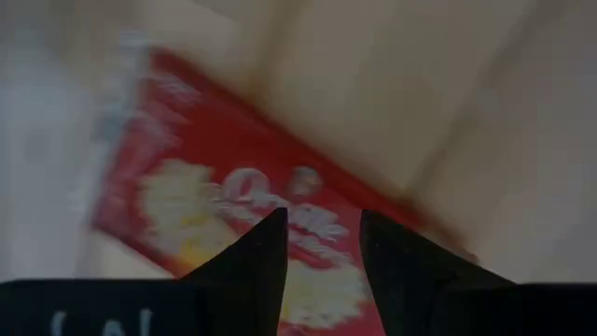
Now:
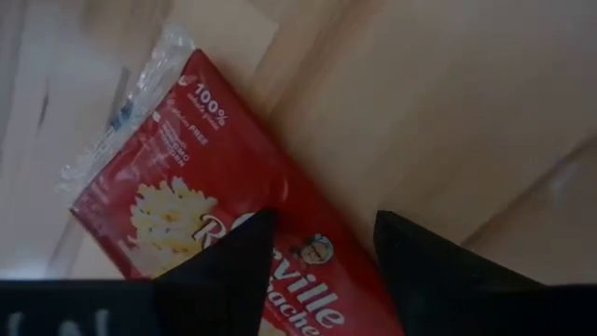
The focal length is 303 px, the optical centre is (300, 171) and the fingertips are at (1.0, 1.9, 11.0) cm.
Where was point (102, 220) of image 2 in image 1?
[121, 222]
